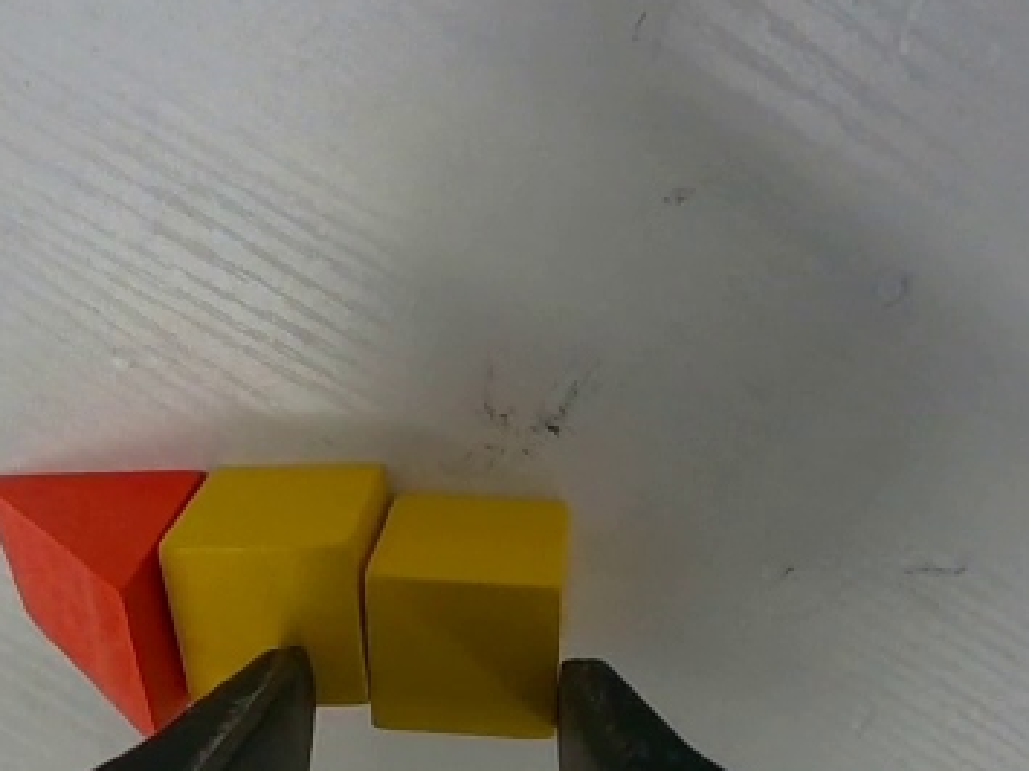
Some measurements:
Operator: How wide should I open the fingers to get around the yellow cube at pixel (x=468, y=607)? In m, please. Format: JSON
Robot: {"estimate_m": 0.024}
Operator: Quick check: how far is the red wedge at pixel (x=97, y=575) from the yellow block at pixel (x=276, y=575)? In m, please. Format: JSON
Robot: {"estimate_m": 0.022}
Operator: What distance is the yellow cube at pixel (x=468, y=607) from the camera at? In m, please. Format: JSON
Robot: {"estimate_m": 0.139}
